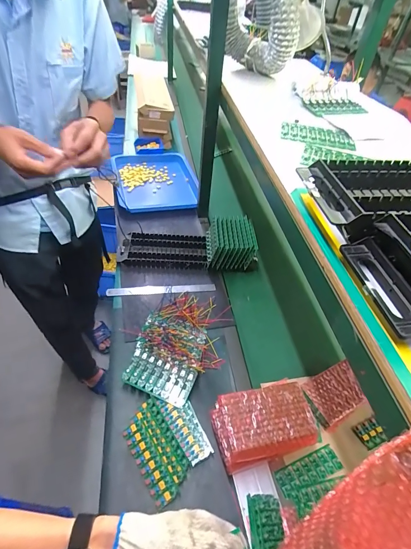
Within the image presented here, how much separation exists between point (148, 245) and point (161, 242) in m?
0.044

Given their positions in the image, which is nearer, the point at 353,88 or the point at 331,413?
the point at 331,413

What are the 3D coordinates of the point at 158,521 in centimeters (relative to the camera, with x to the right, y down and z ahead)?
(-5.0, 26.7, 33.8)

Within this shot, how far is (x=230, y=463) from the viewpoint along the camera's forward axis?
0.579 m

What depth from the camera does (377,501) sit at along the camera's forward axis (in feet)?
0.887

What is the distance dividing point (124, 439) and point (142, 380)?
0.122 metres

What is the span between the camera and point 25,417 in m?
1.326

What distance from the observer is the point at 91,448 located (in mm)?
1268

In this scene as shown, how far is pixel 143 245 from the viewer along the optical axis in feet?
3.421

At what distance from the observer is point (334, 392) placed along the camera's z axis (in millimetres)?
705

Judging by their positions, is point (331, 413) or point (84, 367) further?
point (84, 367)

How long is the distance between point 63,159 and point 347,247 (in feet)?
1.700

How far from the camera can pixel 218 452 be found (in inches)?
25.32

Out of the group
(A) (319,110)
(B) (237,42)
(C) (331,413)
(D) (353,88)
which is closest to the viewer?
(C) (331,413)

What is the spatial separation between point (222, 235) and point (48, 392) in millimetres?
1061

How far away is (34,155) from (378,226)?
1.845 feet

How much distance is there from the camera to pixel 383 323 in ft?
1.082

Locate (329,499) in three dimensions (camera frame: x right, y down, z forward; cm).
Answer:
(11.2, 20.2, 28.1)

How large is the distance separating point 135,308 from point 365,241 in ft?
2.203

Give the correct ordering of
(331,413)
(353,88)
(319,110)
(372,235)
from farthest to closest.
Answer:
(353,88)
(319,110)
(331,413)
(372,235)

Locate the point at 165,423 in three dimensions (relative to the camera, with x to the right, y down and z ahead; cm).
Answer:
(-8.6, 32.2, 67.8)

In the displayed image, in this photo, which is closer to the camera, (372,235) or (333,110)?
(372,235)

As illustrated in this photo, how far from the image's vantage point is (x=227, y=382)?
30.95 inches
